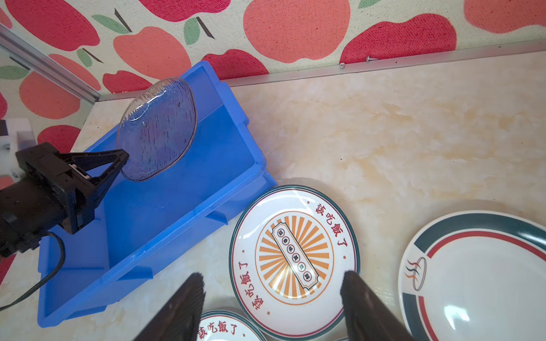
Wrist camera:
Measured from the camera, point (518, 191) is 25.4 cm away.
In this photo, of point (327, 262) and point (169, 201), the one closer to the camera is point (327, 262).
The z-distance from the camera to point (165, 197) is 40.7 cm.
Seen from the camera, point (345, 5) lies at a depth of 33.0 cm.
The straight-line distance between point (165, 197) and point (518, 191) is 51.3 cm.
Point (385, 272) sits 27.1 cm from the camera.
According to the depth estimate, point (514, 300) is 22.4 cm from the camera.
